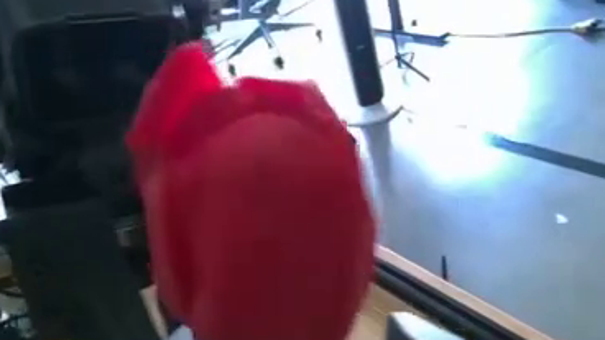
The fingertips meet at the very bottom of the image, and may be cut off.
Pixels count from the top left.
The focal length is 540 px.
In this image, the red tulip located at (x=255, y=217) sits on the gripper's left.
